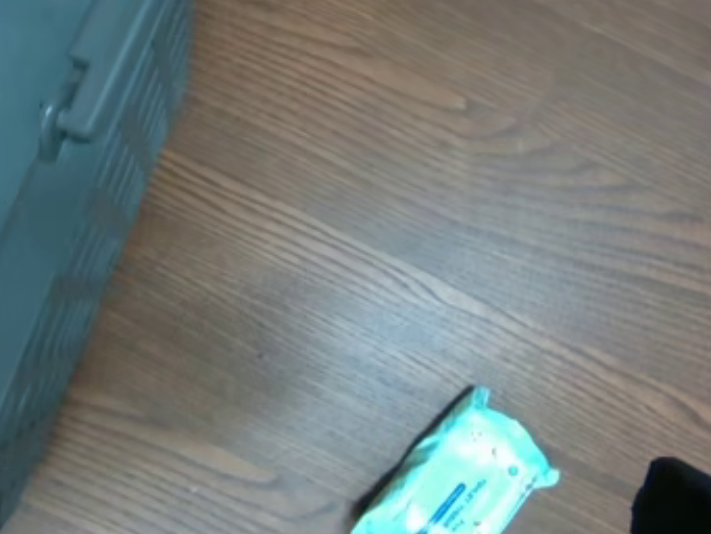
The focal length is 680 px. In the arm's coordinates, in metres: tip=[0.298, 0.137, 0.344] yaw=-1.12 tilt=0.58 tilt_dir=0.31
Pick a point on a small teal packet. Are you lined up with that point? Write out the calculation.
Small teal packet: at (476, 468)
Where the gripper would land: (259, 363)
Gap right in the picture ≈ 0.137 m
Gap up in the picture ≈ -0.063 m
Picture right, in the arm's axes = (cos(yaw), sin(yaw)) = (cos(-1.12), sin(-1.12)) = (0.436, -0.900)
Picture up, in the arm's axes = (-sin(yaw), cos(yaw)) = (0.900, 0.436)
Move = gap right * picture right + gap up * picture up = 0.137 * (0.436, -0.900) + (-0.063) * (0.900, 0.436) = (0.003, -0.151) m
Goal = tip + move = (0.298, 0.137) + (0.003, -0.151) = (0.301, -0.014) m
Length of the move = sqrt(0.003^2 + (-0.151)^2) = 0.151 m
Lined up (within 0.02 m)? 0.151 >= 0.02, so no
